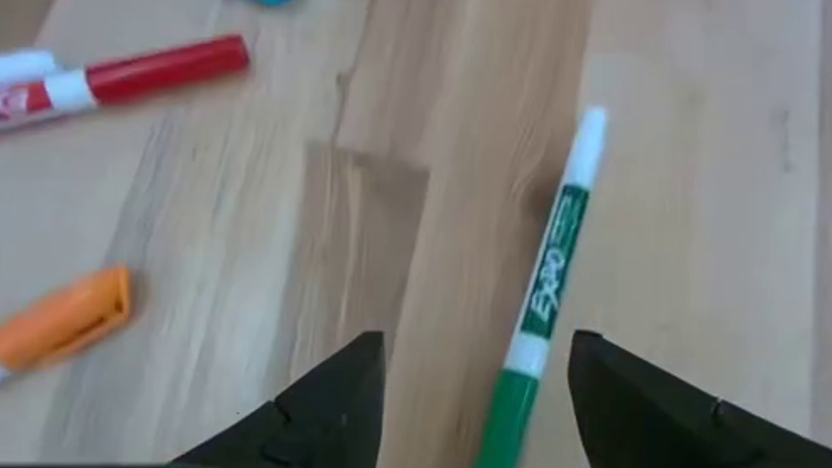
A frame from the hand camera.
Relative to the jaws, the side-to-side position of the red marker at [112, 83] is 10.6 cm to the left.
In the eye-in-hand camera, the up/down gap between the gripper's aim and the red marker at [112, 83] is 5.1 cm up.
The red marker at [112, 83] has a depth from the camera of 16.2 cm.
